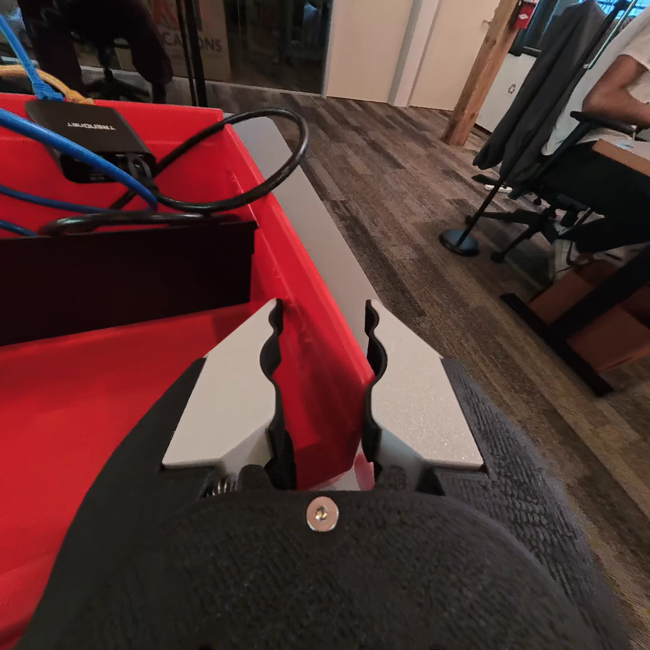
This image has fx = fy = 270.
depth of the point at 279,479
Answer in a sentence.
The point at 279,479 lies at roughly 0.11 metres from the camera.
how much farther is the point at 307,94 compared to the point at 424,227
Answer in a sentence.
The front-to-back separation from the point at 424,227 back to the point at 307,94 is 1.58 metres.
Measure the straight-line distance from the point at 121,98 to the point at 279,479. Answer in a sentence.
The actual distance between the point at 121,98 and the point at 279,479 is close to 2.94 metres.
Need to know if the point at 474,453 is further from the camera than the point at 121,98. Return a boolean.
false
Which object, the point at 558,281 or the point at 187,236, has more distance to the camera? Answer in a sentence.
Out of the point at 558,281 and the point at 187,236, the one further from the camera is the point at 558,281.
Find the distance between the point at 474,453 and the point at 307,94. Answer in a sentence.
As the crow flies, the point at 474,453 to the point at 307,94 is 4.29 metres.
